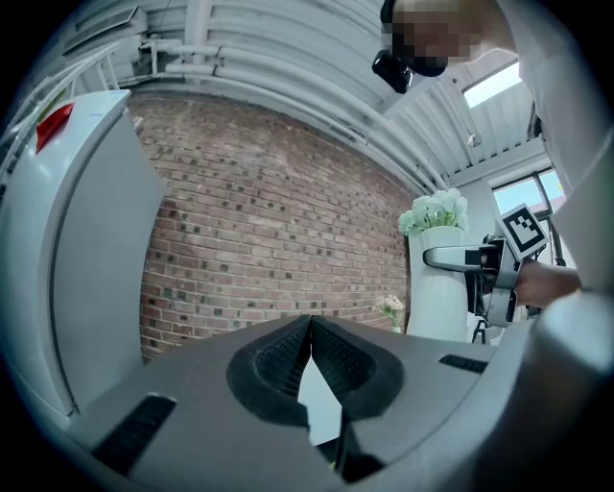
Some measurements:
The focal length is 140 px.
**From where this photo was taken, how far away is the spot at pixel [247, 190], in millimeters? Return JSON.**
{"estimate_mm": 801}

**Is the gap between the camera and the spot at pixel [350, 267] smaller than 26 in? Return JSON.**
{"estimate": false}

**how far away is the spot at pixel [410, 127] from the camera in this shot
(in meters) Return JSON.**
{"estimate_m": 1.268}

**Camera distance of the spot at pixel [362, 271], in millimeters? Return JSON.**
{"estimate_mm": 1108}

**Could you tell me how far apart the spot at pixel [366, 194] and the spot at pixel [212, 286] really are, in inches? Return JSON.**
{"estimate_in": 56.3}

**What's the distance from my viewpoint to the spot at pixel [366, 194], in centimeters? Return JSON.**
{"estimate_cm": 130.9}

